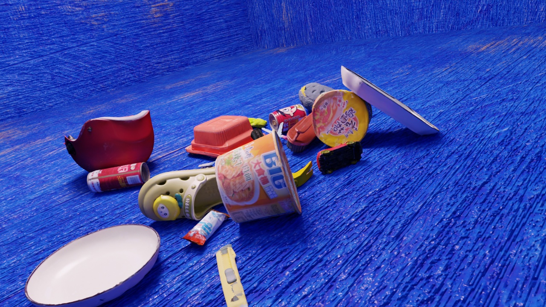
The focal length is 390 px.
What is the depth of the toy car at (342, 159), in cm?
81.7
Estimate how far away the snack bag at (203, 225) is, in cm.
66.5
